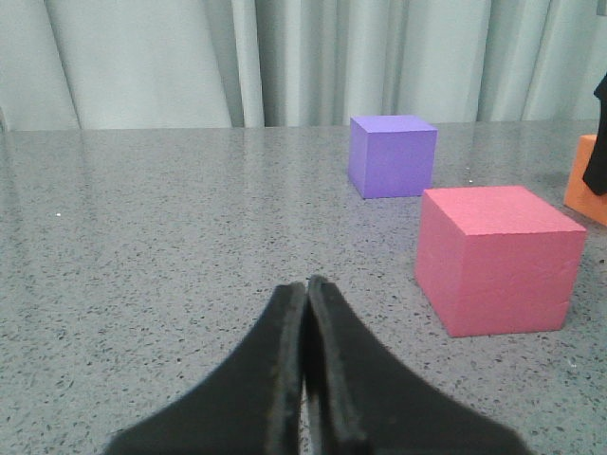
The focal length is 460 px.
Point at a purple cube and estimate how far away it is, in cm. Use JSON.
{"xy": [391, 146], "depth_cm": 39.0}
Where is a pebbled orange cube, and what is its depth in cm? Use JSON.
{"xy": [580, 199], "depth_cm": 37.9}
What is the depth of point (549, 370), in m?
0.22
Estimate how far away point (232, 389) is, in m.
0.07
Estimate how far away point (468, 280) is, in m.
0.23
